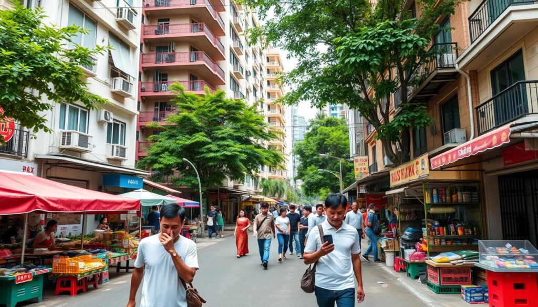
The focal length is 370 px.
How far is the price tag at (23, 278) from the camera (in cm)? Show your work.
Edges: (15, 280), (32, 275)
Real size ~ 34.1 cm
Size in the image = sqrt((32 - 15)**2 + (280 - 275)**2) = 18 px
Depth = focal length * real size / size in the image = 370 * 34.1 / 18 = 700.9 cm
